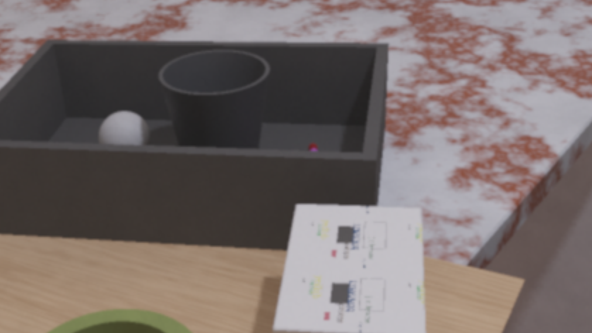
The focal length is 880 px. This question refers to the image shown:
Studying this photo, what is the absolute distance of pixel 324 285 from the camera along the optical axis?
480 millimetres

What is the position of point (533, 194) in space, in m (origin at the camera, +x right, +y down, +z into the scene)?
(0.181, 0.022, 0.695)

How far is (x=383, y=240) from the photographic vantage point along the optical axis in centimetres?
51.7

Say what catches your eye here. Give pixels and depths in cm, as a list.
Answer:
- box [352,315]: 45.8 cm
- cup [219,110]: 66.2 cm
- ball [125,130]: 70.3 cm

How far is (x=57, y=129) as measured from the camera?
0.79m

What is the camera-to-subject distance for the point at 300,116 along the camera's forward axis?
78.0 cm

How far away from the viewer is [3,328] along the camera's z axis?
1.798ft

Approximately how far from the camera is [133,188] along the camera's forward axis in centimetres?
60.9

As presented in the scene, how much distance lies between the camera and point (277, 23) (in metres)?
1.01

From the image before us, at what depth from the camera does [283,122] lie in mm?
784
